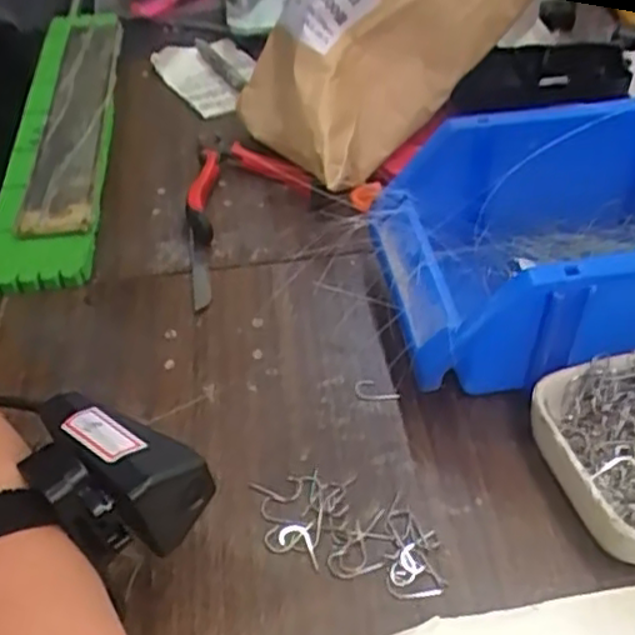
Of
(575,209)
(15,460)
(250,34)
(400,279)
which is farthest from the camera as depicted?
(250,34)

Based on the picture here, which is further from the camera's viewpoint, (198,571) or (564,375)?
(564,375)

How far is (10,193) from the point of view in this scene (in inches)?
18.38

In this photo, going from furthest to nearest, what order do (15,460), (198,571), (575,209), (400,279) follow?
1. (575,209)
2. (400,279)
3. (198,571)
4. (15,460)

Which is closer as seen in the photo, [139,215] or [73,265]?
[73,265]

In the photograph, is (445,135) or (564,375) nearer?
(564,375)

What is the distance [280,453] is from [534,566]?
4.52 inches

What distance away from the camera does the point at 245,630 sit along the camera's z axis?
0.281m

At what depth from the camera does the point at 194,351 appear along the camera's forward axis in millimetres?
383

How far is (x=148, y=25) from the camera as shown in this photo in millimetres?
615

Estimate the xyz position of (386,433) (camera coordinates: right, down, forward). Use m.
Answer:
(0.031, 0.052, 0.345)

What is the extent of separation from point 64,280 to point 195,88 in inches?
8.05

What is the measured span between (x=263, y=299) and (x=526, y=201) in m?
0.150

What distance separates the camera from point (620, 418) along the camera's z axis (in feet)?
1.027

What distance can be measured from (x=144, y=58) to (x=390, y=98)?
27.3cm

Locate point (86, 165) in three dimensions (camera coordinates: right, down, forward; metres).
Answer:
(-0.143, -0.094, 0.471)

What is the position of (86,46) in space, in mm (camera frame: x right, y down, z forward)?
(-178, -208, 588)

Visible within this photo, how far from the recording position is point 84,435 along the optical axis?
10.45 inches

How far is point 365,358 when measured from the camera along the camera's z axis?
14.91 inches

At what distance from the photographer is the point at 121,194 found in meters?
0.491

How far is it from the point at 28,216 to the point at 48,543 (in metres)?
0.258

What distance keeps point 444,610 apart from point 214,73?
445mm

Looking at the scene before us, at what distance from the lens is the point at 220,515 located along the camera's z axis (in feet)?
1.037
